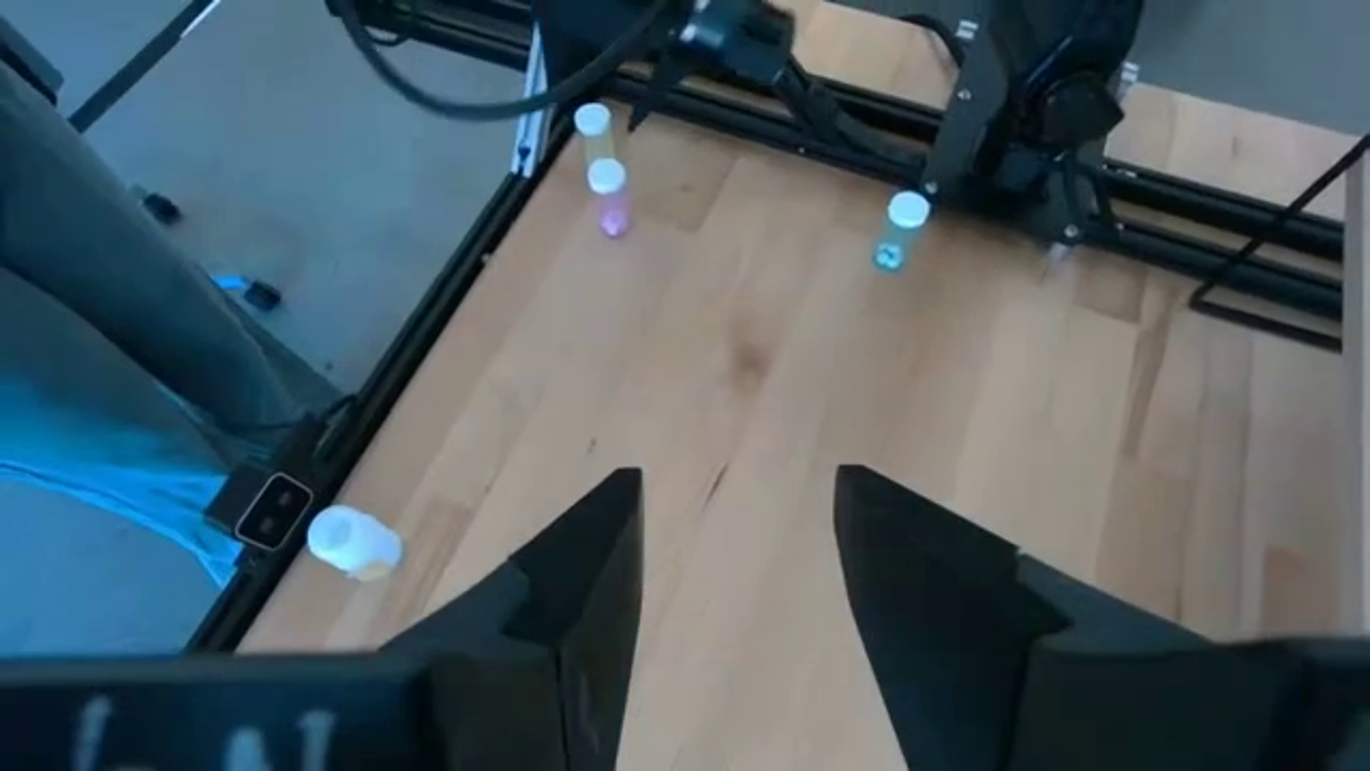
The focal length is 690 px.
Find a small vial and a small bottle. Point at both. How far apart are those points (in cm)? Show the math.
Small vial: at (910, 206), depth ≈ 47.9 cm
Small bottle: at (354, 542), depth ≈ 40.0 cm
Offset in the image plane ≈ 41.1 cm
Depth offset = 47.9 − 40.0 = 7.9 cm
Straight-line distance = √(offset in the image plane² + depth offset²) = √(41.1² + 7.9²) = 41.9 cm
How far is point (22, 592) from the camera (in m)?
1.295
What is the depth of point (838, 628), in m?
0.420
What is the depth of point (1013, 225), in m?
0.522
